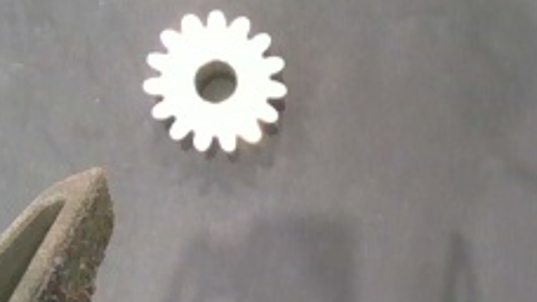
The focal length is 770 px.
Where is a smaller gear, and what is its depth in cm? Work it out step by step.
Pixel: (213, 86)
Edge pixels: (158, 73), (284, 94)
Size in the image = sqrt((284 - 158)**2 + (94 - 73)**2) = 128 px
Actual size ~ 4.5 cm
Depth = focal length * actual size / size in the image = 770 * 4.5 / 128 = 27.1 cm
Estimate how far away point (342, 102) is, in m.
0.309
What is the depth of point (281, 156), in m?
0.308
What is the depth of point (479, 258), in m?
0.316
